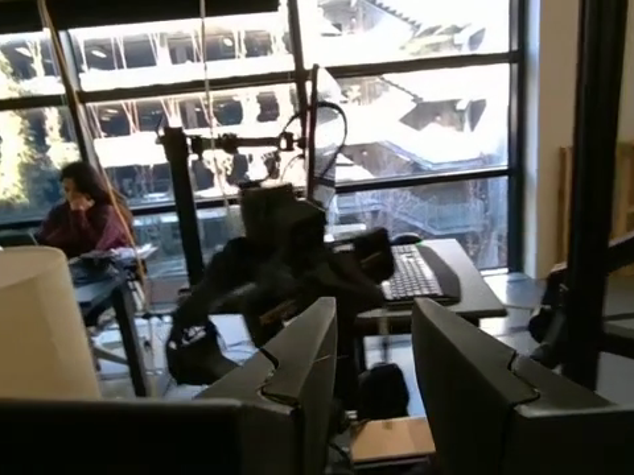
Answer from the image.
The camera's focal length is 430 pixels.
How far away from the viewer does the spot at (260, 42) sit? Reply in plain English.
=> Approximately 3.04 m.
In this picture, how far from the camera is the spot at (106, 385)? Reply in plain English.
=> Roughly 2.53 m from the viewpoint.
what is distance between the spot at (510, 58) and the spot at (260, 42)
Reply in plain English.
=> The distance is about 1.86 m.
